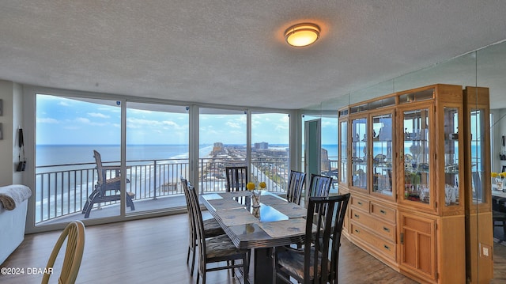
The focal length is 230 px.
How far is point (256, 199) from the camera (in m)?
2.723
